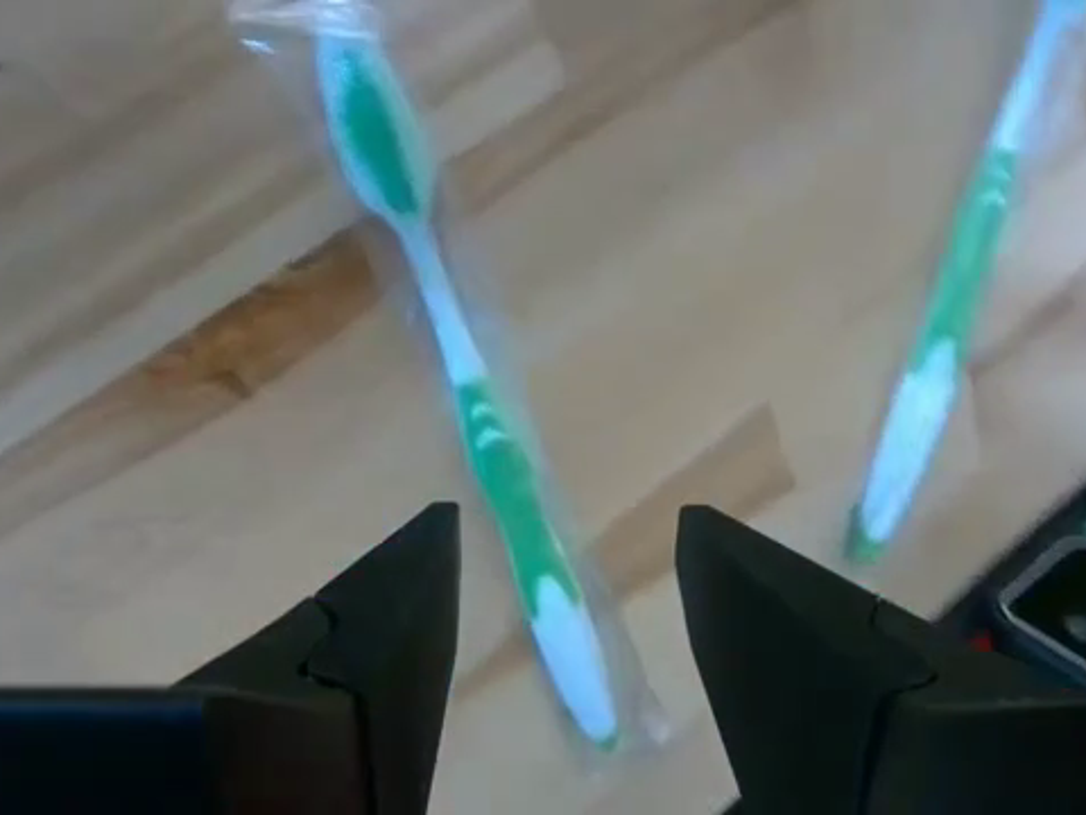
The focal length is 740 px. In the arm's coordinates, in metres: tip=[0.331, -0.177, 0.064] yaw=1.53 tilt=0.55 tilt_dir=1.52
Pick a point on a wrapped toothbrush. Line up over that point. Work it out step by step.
Wrapped toothbrush: pixel (471, 419)
Going straight down, the gripper lands at: (419, 437)
Gap right in the image ≈ 0.011 m
Gap up in the image ≈ 0.002 m
Image right, in the arm's axes = (cos(yaw), sin(yaw)) = (cos(1.53), sin(1.53)) = (0.041, 0.999)
Image up, in the arm's axes = (-sin(yaw), cos(yaw)) = (-0.999, 0.041)
Move = gap right × image right + gap up × image up = 0.011 × (0.041, 0.999) + 0.002 × (-0.999, 0.041) = (-0.002, 0.011) m
Target = tip + move = (0.331, -0.177) + (-0.002, 0.011) = (0.329, -0.166) m
Length of the move = √((-0.002)² + 0.011²) = 0.011 m
Lined up before moving (within 0.02 m)? 0.011 < 0.02, so yes
